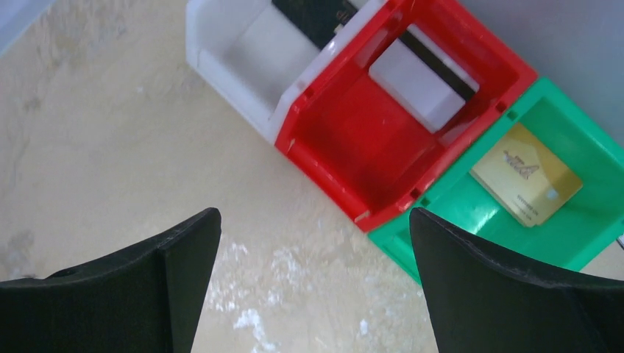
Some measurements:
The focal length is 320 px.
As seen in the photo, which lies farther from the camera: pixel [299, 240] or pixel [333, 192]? Pixel [299, 240]
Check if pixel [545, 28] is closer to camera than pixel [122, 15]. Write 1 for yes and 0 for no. 1
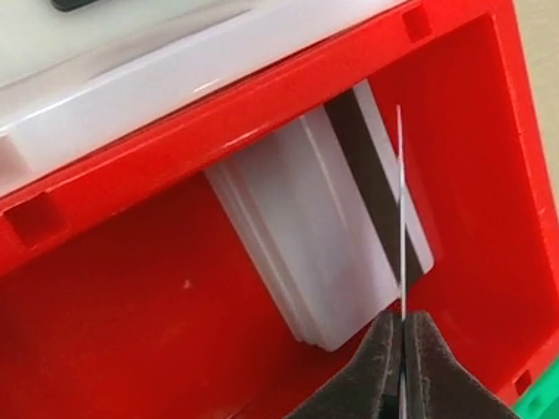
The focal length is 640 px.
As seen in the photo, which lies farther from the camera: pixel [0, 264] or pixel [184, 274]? Pixel [184, 274]
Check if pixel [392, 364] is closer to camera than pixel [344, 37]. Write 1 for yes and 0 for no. 1
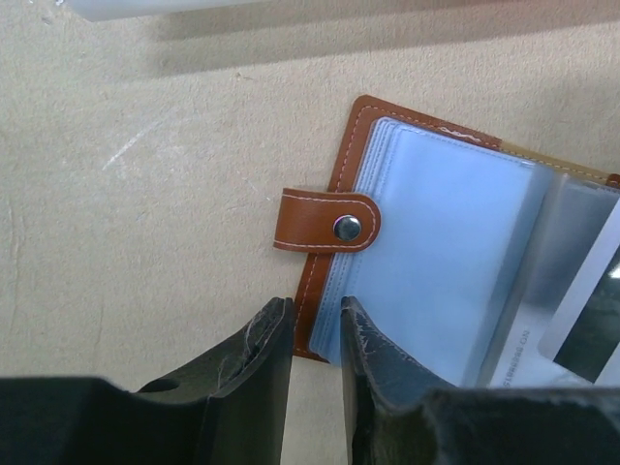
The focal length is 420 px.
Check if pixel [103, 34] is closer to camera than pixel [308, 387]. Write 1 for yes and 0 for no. 1
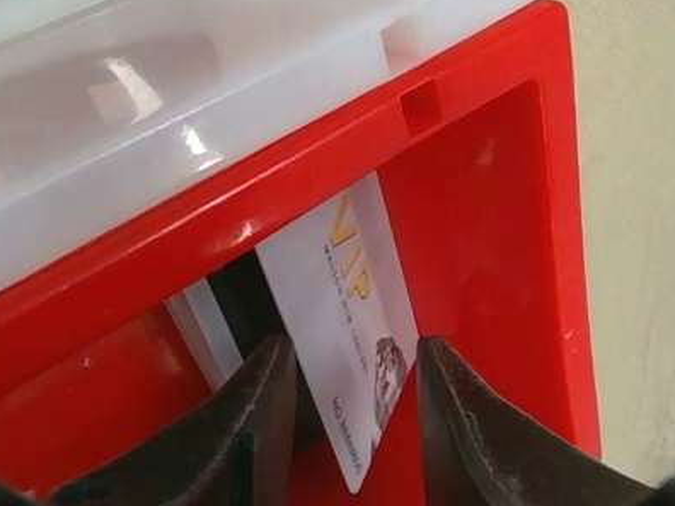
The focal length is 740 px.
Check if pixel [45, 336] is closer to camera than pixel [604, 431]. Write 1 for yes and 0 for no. 1
